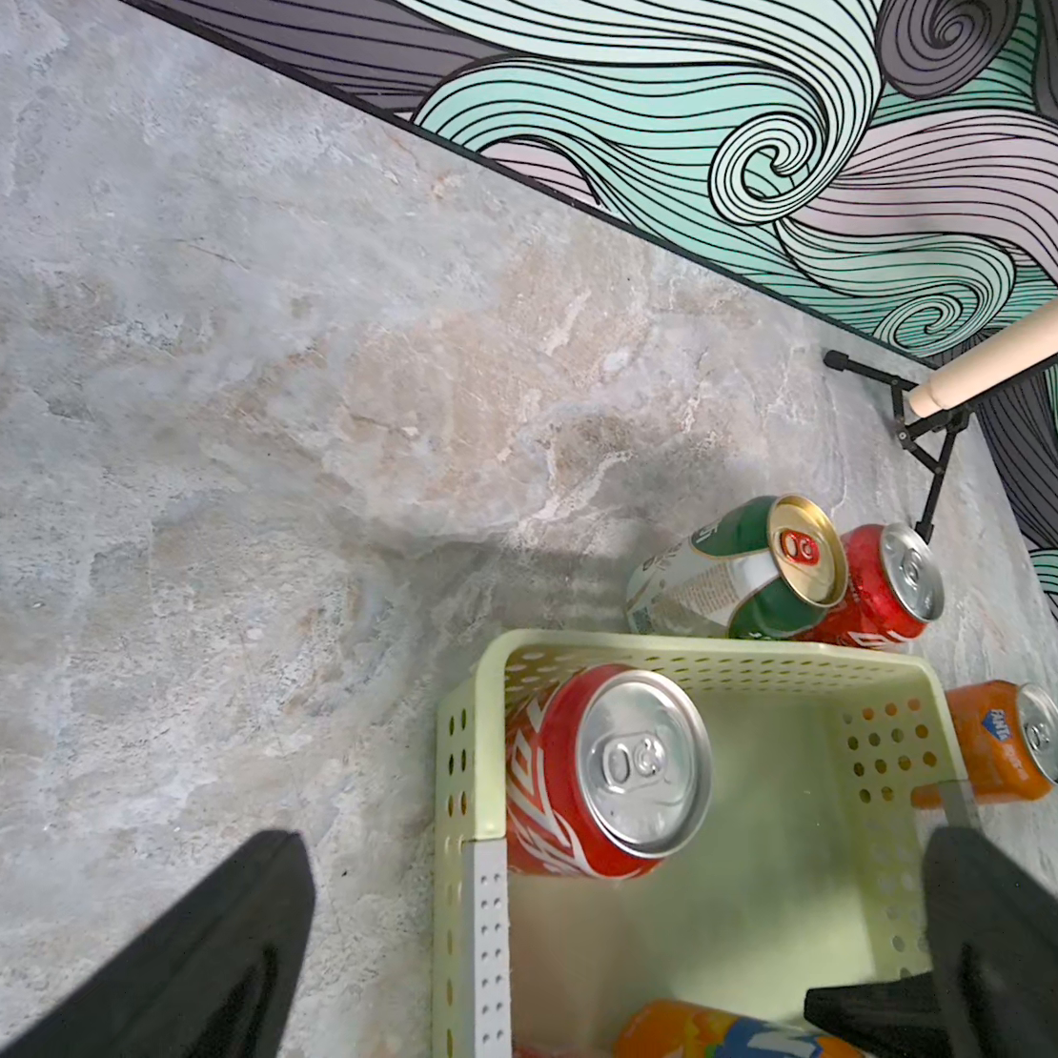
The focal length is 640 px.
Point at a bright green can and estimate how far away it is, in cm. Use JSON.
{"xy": [750, 579], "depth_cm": 30.0}
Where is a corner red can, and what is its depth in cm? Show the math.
Location: (610, 765)
Edges: (507, 771), (711, 771)
Size in the image = 711 − 507 = 204 px
Actual size ≈ 7.0 cm
Depth = focal length × actual size / size in the image = 640 × 7.0 / 204 = 22.0 cm
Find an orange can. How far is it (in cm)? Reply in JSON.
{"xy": [1010, 726], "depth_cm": 36.1}
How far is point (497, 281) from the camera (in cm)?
41.8
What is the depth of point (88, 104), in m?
0.31
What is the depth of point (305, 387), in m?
0.32
